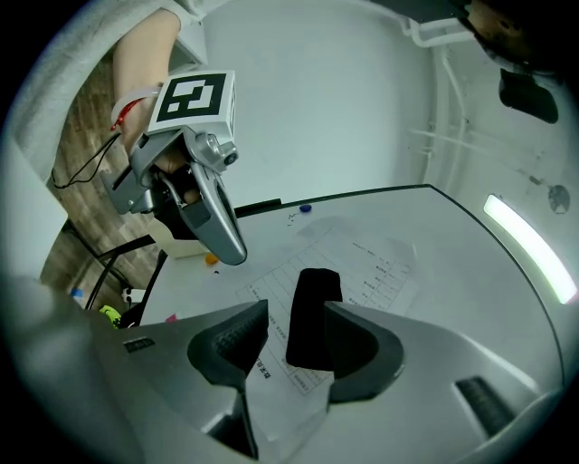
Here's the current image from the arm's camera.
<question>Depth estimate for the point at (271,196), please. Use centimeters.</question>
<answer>about 36.6 cm</answer>
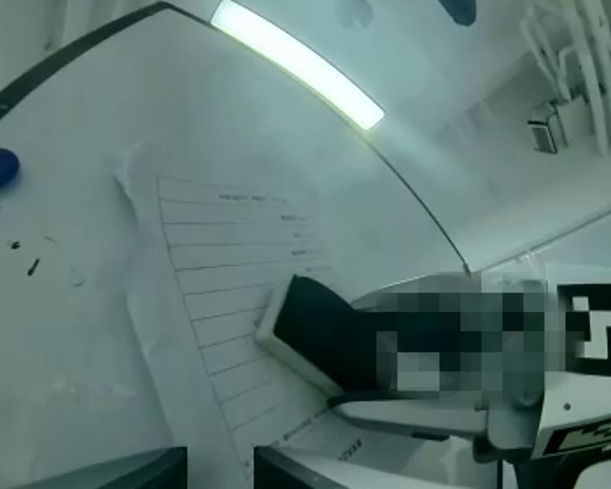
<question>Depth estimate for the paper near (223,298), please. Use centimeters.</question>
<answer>about 15.2 cm</answer>
